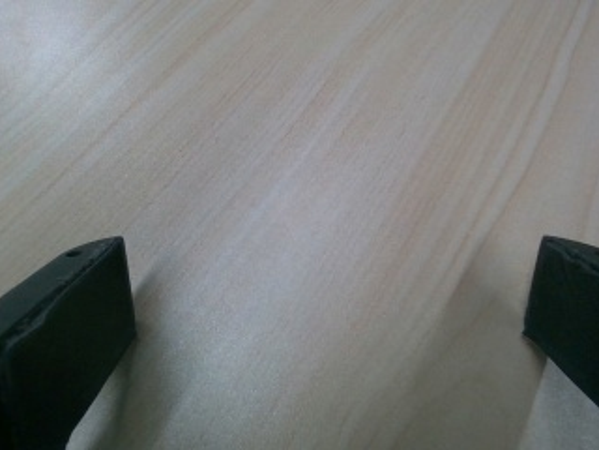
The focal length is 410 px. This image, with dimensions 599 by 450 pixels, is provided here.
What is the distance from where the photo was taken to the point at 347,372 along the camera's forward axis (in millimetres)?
94

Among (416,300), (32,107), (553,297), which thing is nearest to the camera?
(553,297)

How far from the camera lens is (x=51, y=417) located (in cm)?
6.2

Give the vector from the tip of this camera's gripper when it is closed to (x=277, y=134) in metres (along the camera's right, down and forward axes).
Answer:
(-0.013, -0.035, 0.010)

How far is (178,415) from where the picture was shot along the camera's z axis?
8.9 cm

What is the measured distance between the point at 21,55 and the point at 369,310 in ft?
0.468

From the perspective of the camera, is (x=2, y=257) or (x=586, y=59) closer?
(x=2, y=257)

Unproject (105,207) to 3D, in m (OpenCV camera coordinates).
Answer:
(-0.054, -0.005, 0.111)

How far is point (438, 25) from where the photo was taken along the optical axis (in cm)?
14.8

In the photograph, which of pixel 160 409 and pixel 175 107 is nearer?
pixel 160 409

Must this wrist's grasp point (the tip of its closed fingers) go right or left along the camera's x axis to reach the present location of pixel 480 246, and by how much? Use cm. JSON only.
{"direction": "right", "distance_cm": 4.2}

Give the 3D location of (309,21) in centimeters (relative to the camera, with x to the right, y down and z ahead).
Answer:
(0.4, -7.4, 14.7)

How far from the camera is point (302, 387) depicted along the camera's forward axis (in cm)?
9.2

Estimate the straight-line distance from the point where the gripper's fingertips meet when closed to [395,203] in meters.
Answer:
0.025

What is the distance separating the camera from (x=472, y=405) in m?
0.092

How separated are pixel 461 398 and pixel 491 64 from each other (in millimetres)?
109

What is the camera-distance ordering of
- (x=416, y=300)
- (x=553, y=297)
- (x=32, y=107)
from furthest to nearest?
1. (x=32, y=107)
2. (x=416, y=300)
3. (x=553, y=297)

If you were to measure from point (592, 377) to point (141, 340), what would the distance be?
3.62 inches

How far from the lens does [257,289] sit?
0.336 feet

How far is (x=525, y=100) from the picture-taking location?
5.24 inches

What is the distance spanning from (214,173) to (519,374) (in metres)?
0.093

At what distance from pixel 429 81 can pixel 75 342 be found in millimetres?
125

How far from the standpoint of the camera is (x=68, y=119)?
0.125 m

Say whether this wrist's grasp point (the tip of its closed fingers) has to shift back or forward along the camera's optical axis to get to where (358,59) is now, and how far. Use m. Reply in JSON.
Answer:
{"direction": "forward", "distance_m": 0.025}

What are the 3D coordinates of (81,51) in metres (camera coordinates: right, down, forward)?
(-0.076, -0.060, 0.138)

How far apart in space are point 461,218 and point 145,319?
0.087 m

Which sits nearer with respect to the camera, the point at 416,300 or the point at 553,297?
the point at 553,297
